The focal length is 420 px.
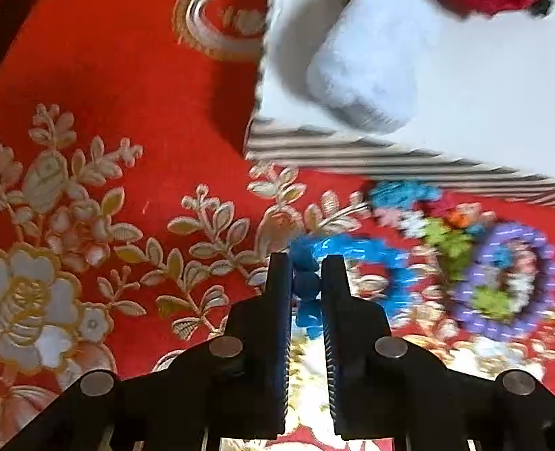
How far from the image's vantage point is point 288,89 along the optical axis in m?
0.184

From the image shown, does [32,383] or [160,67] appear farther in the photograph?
[160,67]

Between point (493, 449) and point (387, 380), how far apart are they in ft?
0.085

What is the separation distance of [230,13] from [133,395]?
185mm

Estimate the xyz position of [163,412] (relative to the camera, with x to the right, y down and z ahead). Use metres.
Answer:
(-0.020, 0.033, 0.067)

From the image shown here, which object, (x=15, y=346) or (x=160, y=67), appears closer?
(x=15, y=346)

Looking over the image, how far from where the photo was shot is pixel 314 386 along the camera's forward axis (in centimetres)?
15.8

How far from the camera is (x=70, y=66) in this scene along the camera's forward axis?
17.0 cm

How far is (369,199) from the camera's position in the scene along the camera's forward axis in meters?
0.181

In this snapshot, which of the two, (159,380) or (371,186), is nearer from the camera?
(159,380)

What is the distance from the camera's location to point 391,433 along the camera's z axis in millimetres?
70

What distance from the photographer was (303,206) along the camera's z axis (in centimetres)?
17.5

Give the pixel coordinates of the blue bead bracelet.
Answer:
(350, 269)

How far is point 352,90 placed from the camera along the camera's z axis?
5.99 inches

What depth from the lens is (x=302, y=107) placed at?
0.599ft

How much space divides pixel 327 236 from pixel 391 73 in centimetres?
7.2

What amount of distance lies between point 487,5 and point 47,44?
9.85 inches

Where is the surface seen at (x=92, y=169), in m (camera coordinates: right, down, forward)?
(-0.078, -0.021, 0.162)
